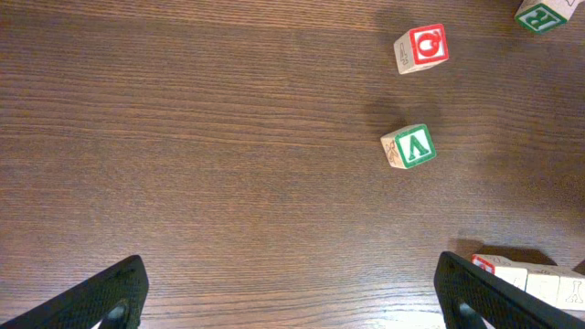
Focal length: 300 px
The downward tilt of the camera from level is 85 degrees.
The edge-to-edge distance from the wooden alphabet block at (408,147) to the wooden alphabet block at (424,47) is 0.045 meters.
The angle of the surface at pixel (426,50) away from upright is 89 degrees.
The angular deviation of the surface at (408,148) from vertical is 88 degrees.
